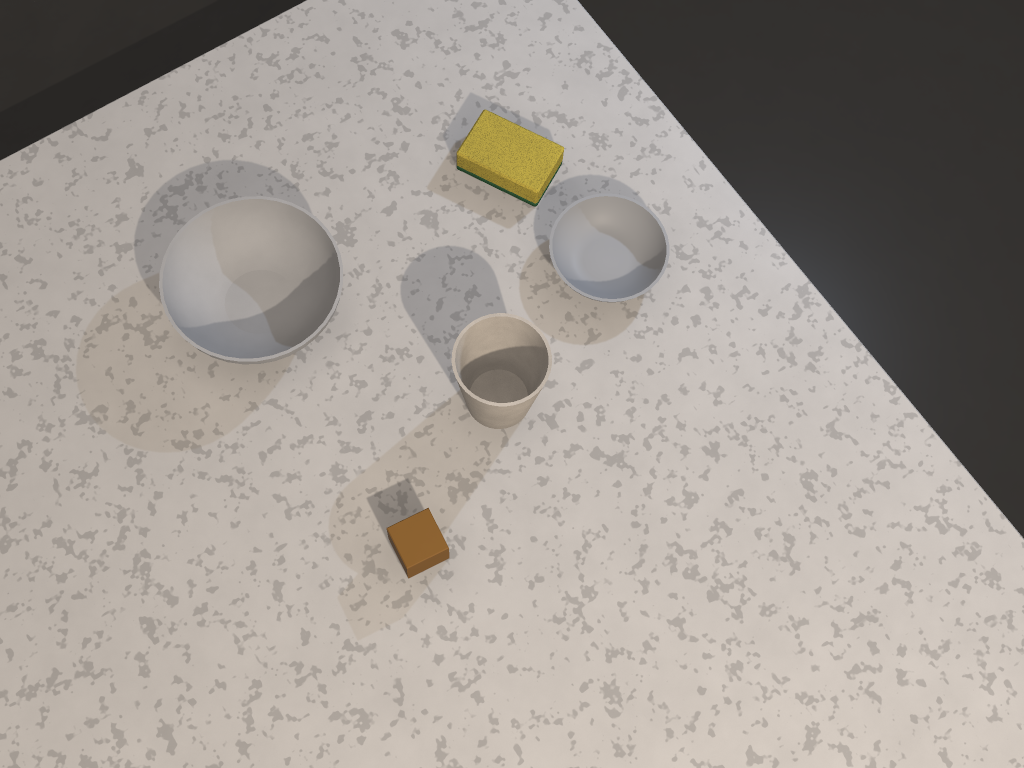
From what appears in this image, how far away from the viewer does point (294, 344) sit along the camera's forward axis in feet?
3.899

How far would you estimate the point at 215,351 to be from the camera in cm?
117.2

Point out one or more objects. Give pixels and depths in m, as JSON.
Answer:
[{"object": "bowl", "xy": [251, 279], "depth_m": 1.227}, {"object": "sponge", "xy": [509, 157], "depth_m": 1.255}]

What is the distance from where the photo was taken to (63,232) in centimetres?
124.1

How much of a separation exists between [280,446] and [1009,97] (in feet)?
4.723

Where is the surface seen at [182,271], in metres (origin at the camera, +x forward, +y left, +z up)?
(1.198, 0.304, 0.104)

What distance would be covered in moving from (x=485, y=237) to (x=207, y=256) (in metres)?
0.264

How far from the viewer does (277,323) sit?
1.213 m

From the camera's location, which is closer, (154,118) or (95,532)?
(95,532)

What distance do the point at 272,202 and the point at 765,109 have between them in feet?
3.546

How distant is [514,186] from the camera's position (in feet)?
4.115

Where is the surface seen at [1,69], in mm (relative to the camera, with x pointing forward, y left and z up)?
(1311, 515, 317)

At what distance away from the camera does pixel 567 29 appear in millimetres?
1346

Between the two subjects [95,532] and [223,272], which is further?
[223,272]

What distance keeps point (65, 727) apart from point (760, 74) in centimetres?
147.2

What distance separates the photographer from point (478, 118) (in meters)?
1.270

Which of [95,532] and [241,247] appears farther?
[241,247]

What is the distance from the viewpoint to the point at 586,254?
4.104 ft
